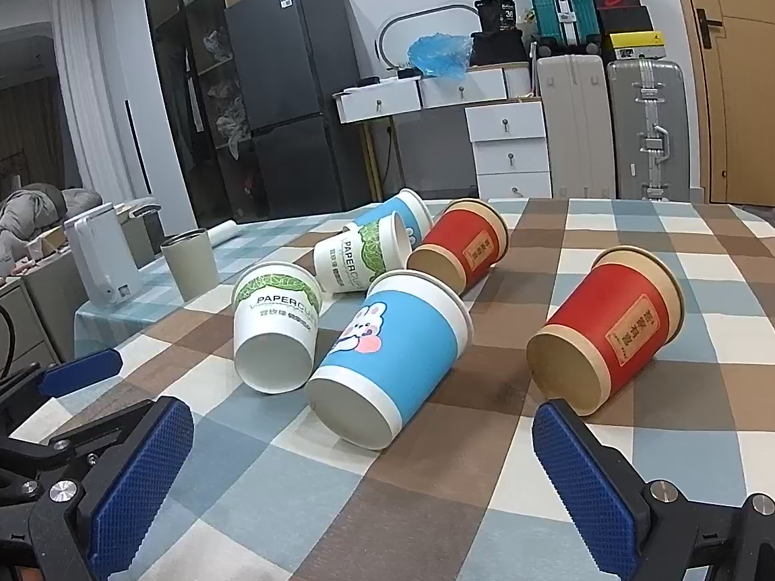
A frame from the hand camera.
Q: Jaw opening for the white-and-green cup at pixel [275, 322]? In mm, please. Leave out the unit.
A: 61
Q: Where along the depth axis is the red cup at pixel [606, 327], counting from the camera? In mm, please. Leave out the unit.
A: 183
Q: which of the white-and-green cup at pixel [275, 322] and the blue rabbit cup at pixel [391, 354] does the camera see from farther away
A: white-and-green cup
